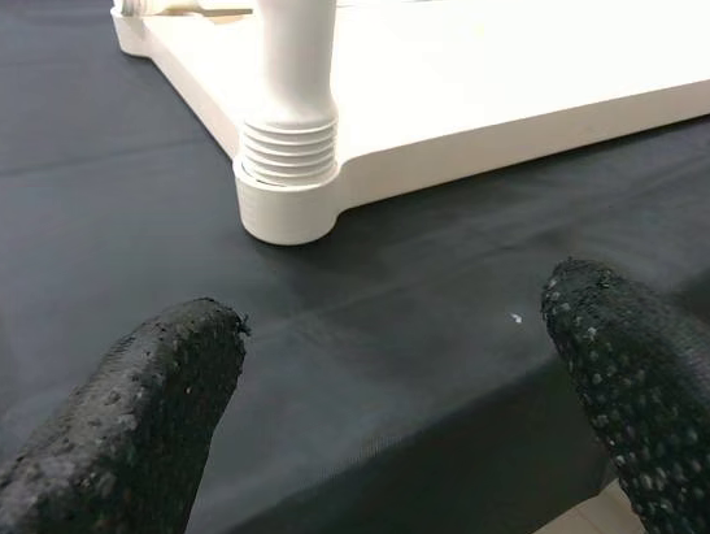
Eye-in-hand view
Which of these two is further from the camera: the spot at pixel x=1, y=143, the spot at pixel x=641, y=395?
The spot at pixel x=1, y=143.
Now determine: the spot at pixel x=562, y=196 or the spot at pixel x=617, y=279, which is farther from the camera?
The spot at pixel x=562, y=196.
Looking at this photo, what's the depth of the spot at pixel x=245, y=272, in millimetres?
253 mm.
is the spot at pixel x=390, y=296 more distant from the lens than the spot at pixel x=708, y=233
No.
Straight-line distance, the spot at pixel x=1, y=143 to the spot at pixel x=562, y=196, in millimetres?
355 mm.
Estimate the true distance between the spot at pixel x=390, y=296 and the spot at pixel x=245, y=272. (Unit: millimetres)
70 mm.
